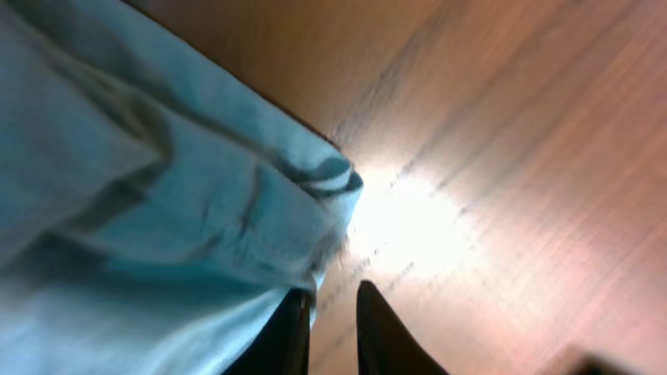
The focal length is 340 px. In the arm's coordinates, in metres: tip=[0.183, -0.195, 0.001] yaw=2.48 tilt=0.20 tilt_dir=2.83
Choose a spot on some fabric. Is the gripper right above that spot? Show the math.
Fabric: at (179, 197)
Where the gripper would land: (320, 275)
Offset right in the image ≈ -0.037 m
Offset up in the image ≈ 0.032 m
Image right, in the arm's axes = (cos(yaw), sin(yaw)) = (cos(2.48), sin(2.48)) = (-0.789, 0.614)
Image up, in the arm's axes = (-sin(yaw), cos(yaw)) = (-0.614, -0.789)
Move = offset right × image right + offset up × image up = -0.037 × (-0.789, 0.614) + 0.032 × (-0.614, -0.789) = (0.010, -0.048) m
Goal = tip + move = (0.183, -0.195) + (0.010, -0.048) = (0.193, -0.243) m
Distance to move = √(0.010² + (-0.048)²) = 0.049 m
Lined up (within 0.02 m)? 0.049 ≥ 0.02, so no
